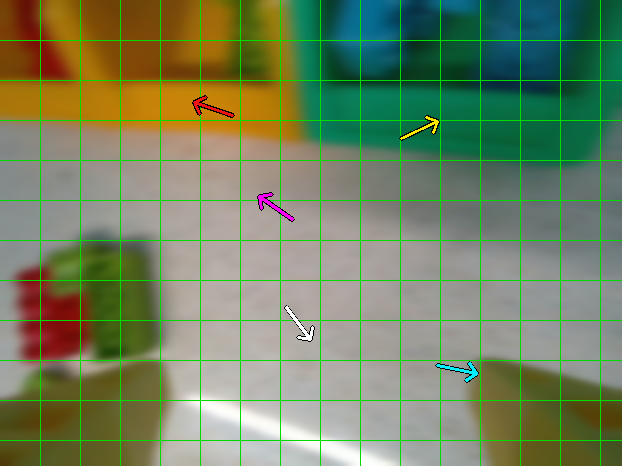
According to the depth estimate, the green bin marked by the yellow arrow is 15.9 centimeters from the camera.
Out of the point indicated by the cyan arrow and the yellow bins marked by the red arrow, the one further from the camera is the yellow bins marked by the red arrow.
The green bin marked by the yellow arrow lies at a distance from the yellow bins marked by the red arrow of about 12.2 centimeters.
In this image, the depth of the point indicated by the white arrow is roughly 21.0 centimeters.
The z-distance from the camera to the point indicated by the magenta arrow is 22.6 centimeters.
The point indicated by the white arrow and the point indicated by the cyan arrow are 12.8 centimeters apart.
